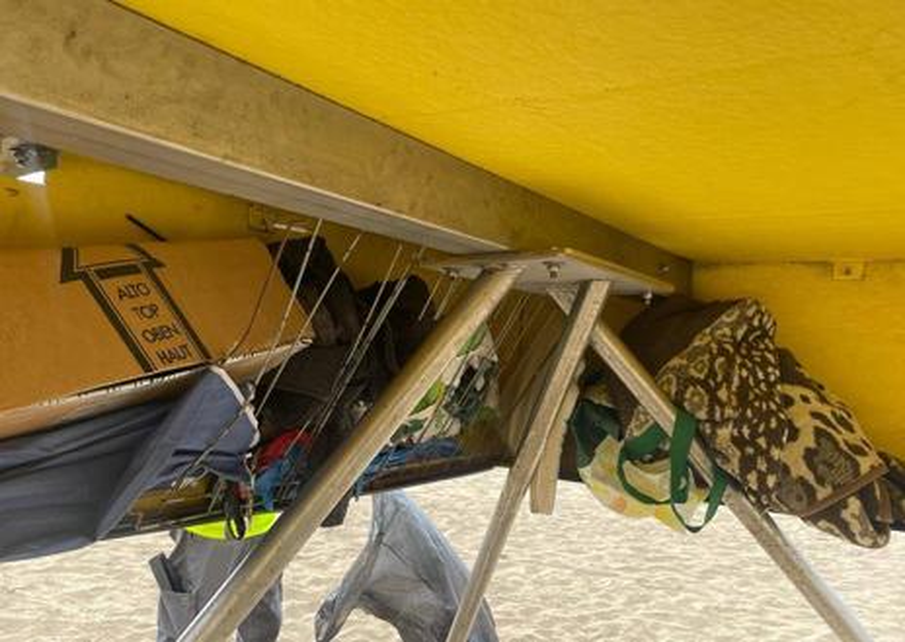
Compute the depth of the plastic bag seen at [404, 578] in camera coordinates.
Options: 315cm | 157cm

315cm

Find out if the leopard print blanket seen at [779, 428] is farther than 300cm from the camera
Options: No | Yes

No

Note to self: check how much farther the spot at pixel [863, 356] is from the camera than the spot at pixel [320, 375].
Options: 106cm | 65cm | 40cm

65cm

